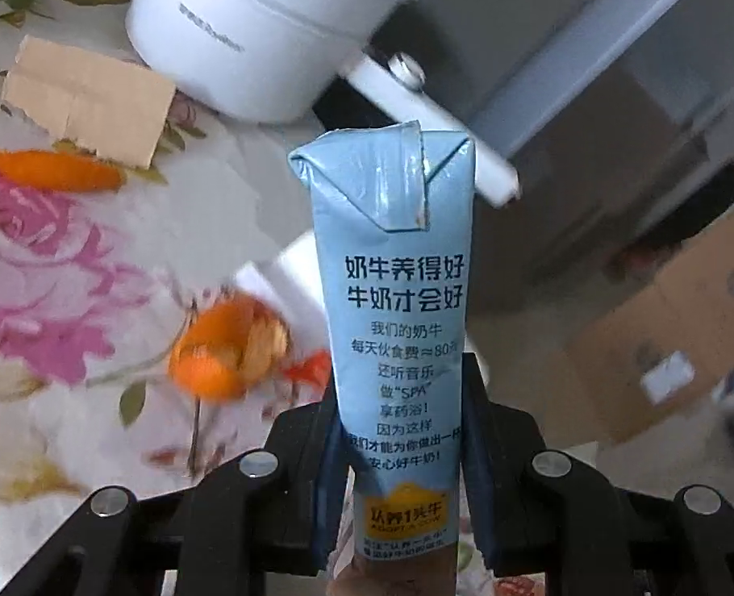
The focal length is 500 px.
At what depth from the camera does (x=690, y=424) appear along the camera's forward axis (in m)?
1.646

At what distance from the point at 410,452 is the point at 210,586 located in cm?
5.0

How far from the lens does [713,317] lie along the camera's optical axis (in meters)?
0.981

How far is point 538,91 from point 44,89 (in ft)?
1.507

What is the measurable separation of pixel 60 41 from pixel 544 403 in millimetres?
1071

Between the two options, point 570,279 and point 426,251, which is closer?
point 426,251

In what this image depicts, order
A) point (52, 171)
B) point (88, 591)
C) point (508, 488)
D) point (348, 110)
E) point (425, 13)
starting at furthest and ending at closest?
1. point (348, 110)
2. point (425, 13)
3. point (52, 171)
4. point (508, 488)
5. point (88, 591)

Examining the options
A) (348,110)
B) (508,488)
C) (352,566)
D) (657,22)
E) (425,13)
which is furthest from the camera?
(348,110)

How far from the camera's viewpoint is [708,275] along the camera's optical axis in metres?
0.985

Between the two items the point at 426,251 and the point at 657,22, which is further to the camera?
the point at 657,22

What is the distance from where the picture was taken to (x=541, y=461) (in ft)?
0.262

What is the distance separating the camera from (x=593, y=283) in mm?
1679

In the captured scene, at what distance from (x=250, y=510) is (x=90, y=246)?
0.790 feet

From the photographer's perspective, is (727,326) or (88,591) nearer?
(88,591)

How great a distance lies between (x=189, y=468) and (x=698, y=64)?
69.1cm

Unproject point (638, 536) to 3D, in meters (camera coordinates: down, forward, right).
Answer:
(0.040, 0.065, 0.042)

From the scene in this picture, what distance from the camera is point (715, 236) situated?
96.8 cm

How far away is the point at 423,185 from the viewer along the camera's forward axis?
80 mm

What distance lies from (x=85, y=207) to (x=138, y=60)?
0.186 metres

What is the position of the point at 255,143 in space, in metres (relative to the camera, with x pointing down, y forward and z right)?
(-0.133, 0.413, -0.099)

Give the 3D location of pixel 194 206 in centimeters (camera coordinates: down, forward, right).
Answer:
(-6.1, 32.9, -12.1)

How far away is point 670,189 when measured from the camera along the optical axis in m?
0.943

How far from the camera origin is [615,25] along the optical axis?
39.8cm
